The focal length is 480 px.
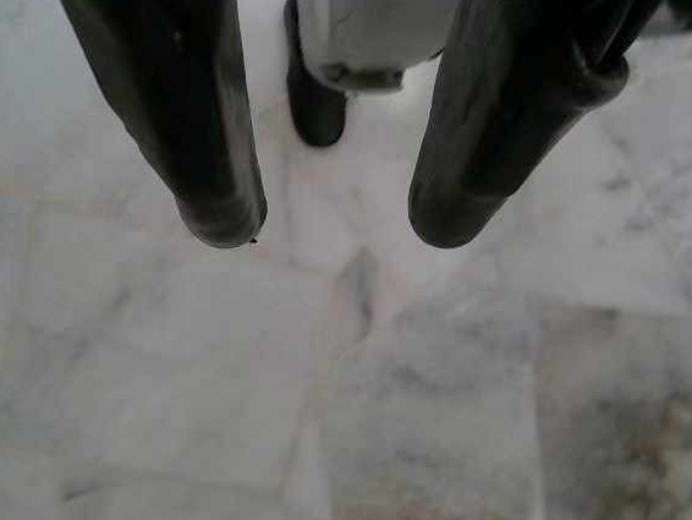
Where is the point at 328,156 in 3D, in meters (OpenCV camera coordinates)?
(-0.023, -0.134, 0.623)

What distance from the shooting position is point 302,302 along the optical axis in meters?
0.64

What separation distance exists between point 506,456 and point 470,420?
0.08 m

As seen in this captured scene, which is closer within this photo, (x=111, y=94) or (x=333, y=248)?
(x=111, y=94)

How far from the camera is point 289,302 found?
63.4cm

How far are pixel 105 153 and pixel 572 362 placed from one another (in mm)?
696

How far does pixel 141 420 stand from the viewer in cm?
61.5

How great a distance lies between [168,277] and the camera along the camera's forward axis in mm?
606

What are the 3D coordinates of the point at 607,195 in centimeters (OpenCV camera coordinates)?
(37.3, -9.3, 69.8)

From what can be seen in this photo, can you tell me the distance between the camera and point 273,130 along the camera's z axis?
1.991 feet

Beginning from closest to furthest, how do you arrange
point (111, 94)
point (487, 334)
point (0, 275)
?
1. point (111, 94)
2. point (0, 275)
3. point (487, 334)

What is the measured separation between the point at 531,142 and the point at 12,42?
68.1 centimetres

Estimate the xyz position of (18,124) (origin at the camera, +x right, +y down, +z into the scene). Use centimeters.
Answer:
(-39.0, -16.2, 55.9)

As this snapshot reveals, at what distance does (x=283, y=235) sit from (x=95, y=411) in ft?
1.08

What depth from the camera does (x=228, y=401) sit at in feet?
2.07

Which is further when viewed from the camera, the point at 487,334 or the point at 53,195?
the point at 487,334

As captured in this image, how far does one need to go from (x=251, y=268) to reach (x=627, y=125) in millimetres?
566

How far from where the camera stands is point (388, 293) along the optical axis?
25.78 inches

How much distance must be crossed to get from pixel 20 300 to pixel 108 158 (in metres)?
0.21

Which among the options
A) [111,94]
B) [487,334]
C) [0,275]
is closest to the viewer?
[111,94]

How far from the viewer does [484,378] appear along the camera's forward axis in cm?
68.9

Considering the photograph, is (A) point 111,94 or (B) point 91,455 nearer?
(A) point 111,94

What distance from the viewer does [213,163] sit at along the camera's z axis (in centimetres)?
6.9
